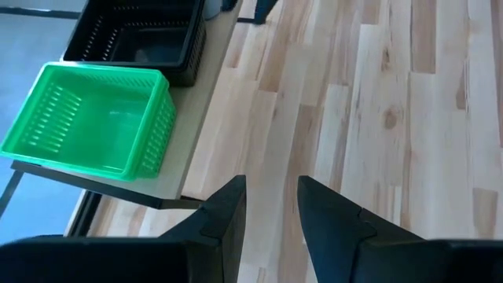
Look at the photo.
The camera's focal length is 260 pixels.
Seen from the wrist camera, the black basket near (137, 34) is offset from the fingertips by 19 cm to the left.
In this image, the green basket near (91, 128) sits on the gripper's left.
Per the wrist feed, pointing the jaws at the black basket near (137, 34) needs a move up.
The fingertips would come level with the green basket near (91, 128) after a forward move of 22 cm.
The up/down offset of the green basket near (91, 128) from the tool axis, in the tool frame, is 4 cm down.
